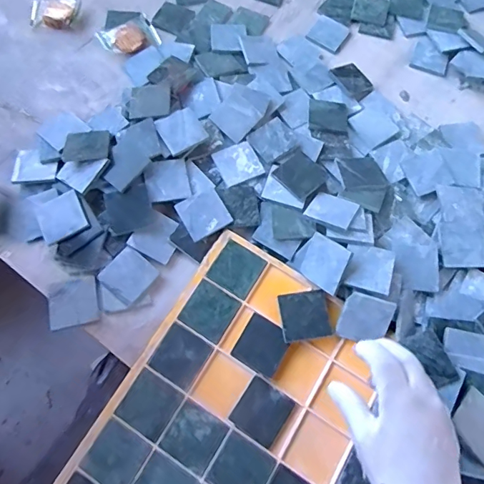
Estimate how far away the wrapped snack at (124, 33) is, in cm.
63.8
